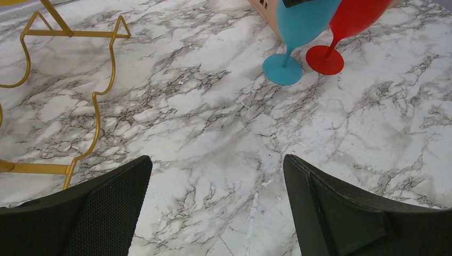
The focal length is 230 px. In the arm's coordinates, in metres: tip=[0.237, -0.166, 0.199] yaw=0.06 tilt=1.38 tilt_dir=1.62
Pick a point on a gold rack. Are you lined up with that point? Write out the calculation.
Gold rack: pixel (49, 169)
Spot straight below the gripper: (215, 212)
Offset right in the image ≈ -0.202 m
Offset up in the image ≈ 0.039 m
Image right, in the arm's axes = (cos(yaw), sin(yaw)) = (cos(0.06), sin(0.06)) = (0.998, 0.060)
Image up, in the arm's axes = (-sin(yaw), cos(yaw)) = (-0.060, 0.998)
Move = offset right * image right + offset up * image up = -0.202 * (0.998, 0.060) + 0.039 * (-0.060, 0.998) = (-0.204, 0.027) m
Target = tip + move = (0.237, -0.166) + (-0.204, 0.027) = (0.033, -0.139) m
Distance to move = sqrt((-0.204)^2 + 0.027^2) = 0.206 m
Lined up (within 0.02 m)? 0.206 >= 0.02, so no
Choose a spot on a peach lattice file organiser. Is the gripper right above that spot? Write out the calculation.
Peach lattice file organiser: pixel (264, 10)
Spot straight below the gripper: (215, 212)
Offset right in the image ≈ 0.094 m
Offset up in the image ≈ 0.396 m
Image right, in the arm's axes = (cos(yaw), sin(yaw)) = (cos(0.06), sin(0.06)) = (0.998, 0.060)
Image up, in the arm's axes = (-sin(yaw), cos(yaw)) = (-0.060, 0.998)
Move = offset right * image right + offset up * image up = 0.094 * (0.998, 0.060) + 0.396 * (-0.060, 0.998) = (0.070, 0.401) m
Target = tip + move = (0.237, -0.166) + (0.070, 0.401) = (0.307, 0.235) m
Distance to move = sqrt(0.070^2 + 0.401^2) = 0.407 m
Lined up (within 0.02 m)? 0.407 >= 0.02, so no
